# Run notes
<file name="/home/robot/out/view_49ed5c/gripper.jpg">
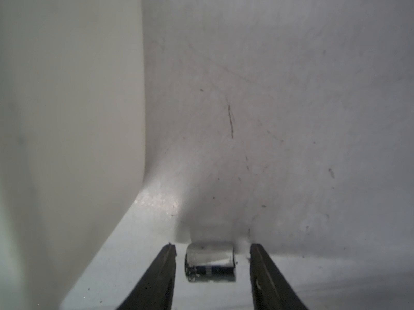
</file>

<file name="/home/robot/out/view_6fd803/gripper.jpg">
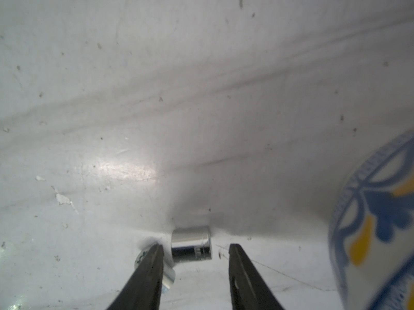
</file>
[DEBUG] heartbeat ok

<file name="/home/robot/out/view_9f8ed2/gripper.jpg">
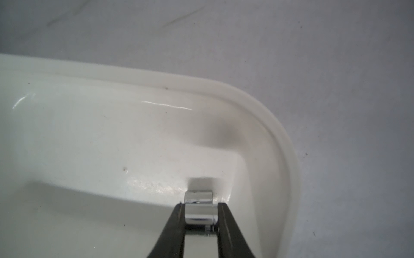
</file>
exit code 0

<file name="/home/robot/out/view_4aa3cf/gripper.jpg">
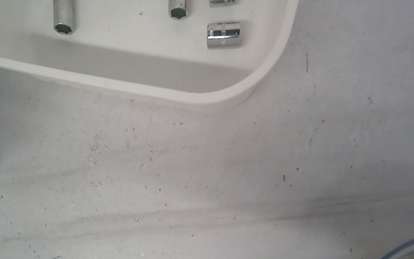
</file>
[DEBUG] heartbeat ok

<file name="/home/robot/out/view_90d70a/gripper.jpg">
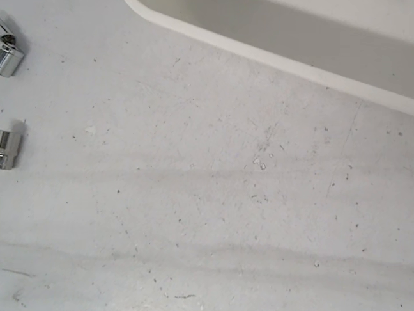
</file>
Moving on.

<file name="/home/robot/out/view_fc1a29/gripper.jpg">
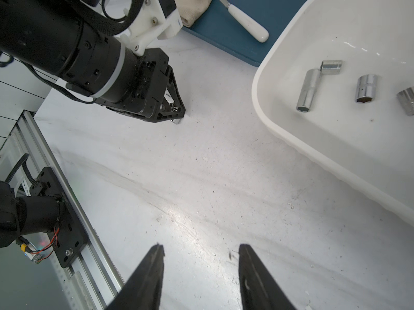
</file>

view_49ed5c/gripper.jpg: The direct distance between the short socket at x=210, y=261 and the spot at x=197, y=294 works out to 4.4 cm.
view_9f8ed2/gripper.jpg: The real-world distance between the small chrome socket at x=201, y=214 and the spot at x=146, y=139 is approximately 8.0 cm.
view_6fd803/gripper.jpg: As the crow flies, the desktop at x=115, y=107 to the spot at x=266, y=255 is 11.9 cm.
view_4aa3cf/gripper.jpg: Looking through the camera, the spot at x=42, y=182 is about 22.4 cm away.
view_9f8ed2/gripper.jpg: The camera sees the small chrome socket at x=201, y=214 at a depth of 7.9 cm.
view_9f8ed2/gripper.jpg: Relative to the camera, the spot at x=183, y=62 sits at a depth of 11.8 cm.
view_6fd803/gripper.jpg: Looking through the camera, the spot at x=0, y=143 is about 8.3 cm away.
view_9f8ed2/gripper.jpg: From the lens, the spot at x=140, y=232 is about 15.7 cm away.
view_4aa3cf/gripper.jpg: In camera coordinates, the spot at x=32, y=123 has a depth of 23.8 cm.
